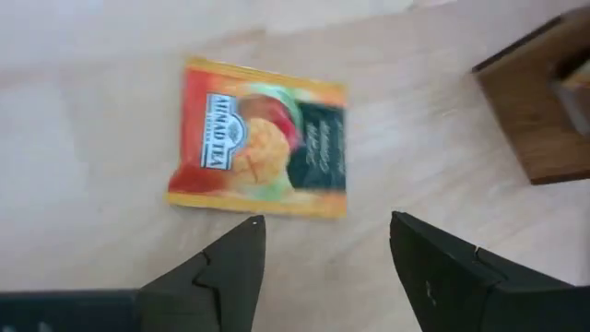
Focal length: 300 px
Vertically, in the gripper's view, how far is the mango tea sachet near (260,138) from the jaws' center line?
Up by 2.4 cm
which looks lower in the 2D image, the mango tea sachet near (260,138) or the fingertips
The fingertips
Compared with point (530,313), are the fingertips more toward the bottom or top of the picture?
Top
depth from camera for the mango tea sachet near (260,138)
12.6 cm
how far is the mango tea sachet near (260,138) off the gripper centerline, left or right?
Left by 2.6 cm
